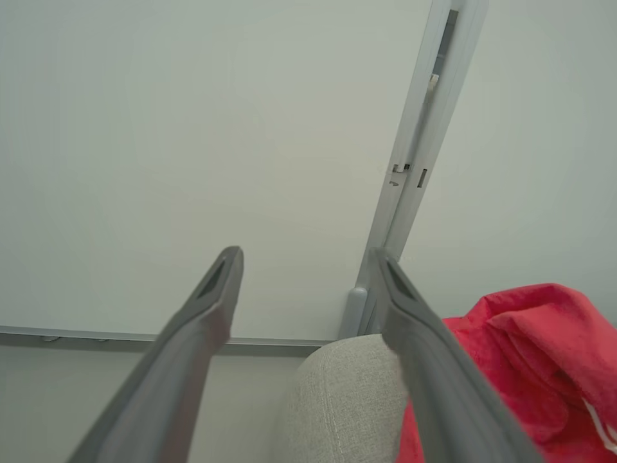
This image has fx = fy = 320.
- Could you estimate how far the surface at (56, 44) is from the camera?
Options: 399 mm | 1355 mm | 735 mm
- 399 mm
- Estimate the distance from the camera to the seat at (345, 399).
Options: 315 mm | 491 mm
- 315 mm
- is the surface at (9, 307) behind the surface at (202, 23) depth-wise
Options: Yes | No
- Yes
